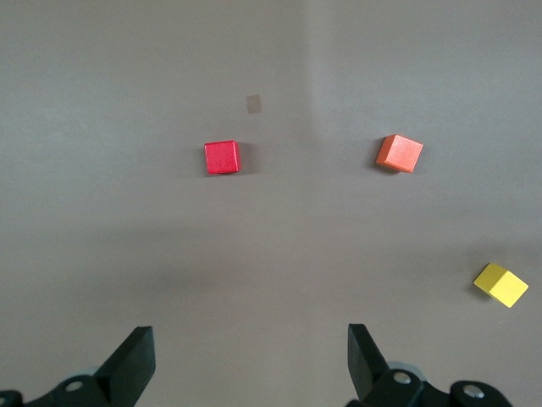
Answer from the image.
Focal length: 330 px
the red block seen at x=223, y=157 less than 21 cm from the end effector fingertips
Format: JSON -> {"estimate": false}
